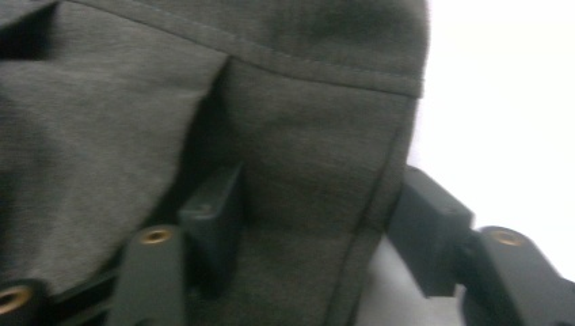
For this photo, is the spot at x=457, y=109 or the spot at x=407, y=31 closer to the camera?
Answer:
The spot at x=407, y=31.
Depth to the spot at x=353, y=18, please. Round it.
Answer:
Roughly 0.09 meters.
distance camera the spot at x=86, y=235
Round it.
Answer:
Roughly 0.08 meters.
